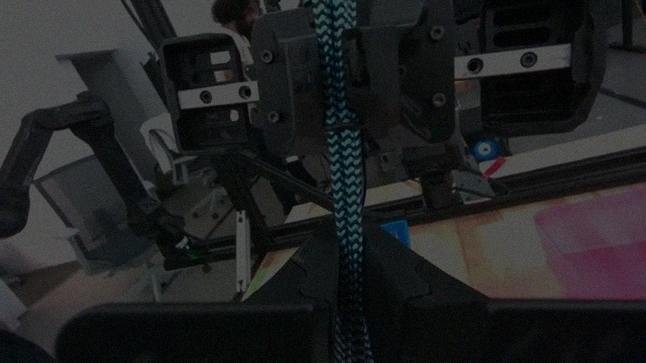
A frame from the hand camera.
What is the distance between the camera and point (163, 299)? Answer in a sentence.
From the viewpoint of this photo, point (163, 299) is 2.31 m away.
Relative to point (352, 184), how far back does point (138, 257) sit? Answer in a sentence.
Along the depth axis, point (138, 257) lies beyond point (352, 184) by 2.10 m.
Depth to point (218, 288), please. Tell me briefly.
The distance from the camera to point (218, 288) is 2.19 m.
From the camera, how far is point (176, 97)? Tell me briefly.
Point (176, 97) sits 0.14 m from the camera.
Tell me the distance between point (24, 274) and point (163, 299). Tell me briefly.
The Euclidean distance from point (24, 274) to point (163, 299) measures 2.67 m.
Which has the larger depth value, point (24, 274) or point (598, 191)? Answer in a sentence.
Comparing point (598, 191) and point (24, 274), the more distant object is point (24, 274).
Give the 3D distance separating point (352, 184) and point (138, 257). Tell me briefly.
The 3D distance between point (352, 184) and point (138, 257) comes to 2.48 m.
